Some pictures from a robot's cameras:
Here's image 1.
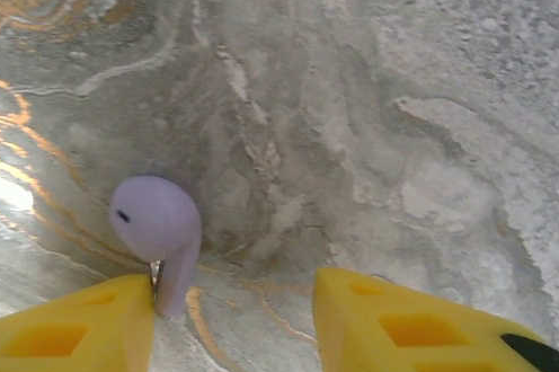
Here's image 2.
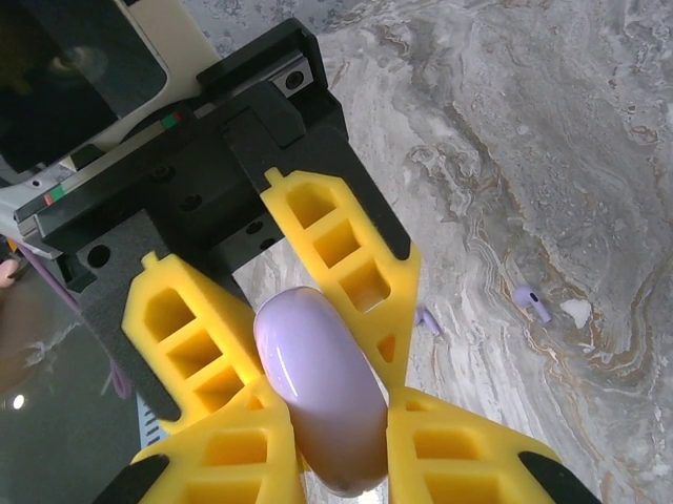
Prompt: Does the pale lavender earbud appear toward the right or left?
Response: right

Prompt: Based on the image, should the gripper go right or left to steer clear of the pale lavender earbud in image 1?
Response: right

